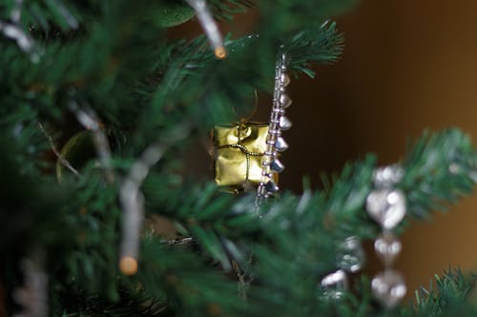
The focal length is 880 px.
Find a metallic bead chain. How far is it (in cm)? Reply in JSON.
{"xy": [276, 132], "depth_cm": 37.9}
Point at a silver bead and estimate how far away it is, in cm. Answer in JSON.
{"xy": [386, 207], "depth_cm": 27.1}
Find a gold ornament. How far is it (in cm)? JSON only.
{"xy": [238, 154], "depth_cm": 39.0}
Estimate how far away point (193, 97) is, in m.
0.258
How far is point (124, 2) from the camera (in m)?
0.242
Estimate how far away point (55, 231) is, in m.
0.246
